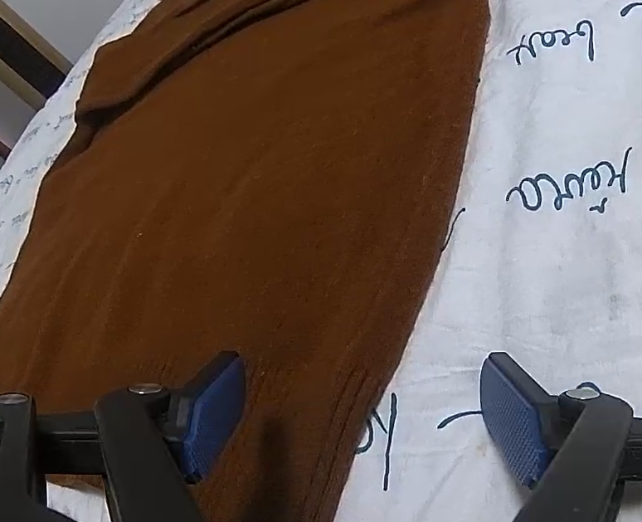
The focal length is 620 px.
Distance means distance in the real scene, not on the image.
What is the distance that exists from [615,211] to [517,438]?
0.255 feet

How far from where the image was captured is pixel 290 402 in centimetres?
19.5

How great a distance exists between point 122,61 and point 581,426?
1.734ft

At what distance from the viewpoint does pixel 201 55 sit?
0.436 meters

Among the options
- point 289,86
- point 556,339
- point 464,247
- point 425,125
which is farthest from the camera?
point 289,86

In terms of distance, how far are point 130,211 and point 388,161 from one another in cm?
18.2

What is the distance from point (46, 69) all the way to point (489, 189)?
1265 mm

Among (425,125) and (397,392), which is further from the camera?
(425,125)

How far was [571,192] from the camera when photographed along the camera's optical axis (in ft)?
0.551

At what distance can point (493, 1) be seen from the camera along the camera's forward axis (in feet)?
0.794

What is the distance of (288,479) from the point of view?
0.179m

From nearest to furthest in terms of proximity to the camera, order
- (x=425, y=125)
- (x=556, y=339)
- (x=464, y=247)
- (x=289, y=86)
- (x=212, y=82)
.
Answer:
1. (x=556, y=339)
2. (x=464, y=247)
3. (x=425, y=125)
4. (x=289, y=86)
5. (x=212, y=82)

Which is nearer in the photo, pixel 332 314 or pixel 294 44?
pixel 332 314

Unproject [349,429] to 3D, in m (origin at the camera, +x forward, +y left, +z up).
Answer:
(0.178, -0.008, -0.050)

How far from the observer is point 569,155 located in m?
0.174

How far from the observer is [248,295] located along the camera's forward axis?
0.236m

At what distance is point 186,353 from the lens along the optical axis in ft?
0.798

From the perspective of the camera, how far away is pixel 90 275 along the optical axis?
33.5 centimetres

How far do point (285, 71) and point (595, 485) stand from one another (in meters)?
0.293

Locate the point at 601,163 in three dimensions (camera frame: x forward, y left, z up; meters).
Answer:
(0.164, -0.081, 0.028)

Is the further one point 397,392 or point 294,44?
point 294,44

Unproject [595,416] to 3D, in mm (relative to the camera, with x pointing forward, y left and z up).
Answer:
(88, -42, -25)

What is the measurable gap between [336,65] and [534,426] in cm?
23.4
